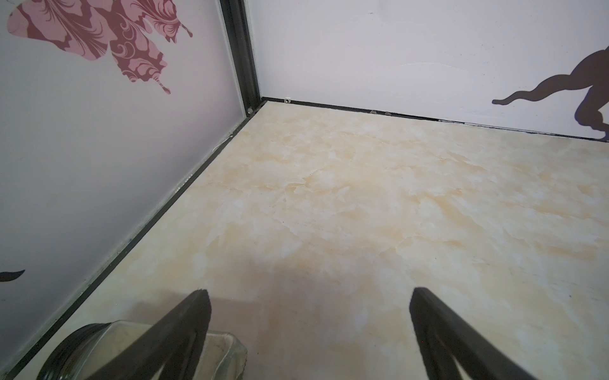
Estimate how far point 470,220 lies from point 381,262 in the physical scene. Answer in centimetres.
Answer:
11.5
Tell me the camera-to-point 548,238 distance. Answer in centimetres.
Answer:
21.3
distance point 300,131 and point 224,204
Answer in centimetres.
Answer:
17.3
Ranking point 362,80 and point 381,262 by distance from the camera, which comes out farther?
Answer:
point 362,80
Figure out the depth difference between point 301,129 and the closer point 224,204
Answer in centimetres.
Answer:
10.8
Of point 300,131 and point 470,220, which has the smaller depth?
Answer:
point 470,220
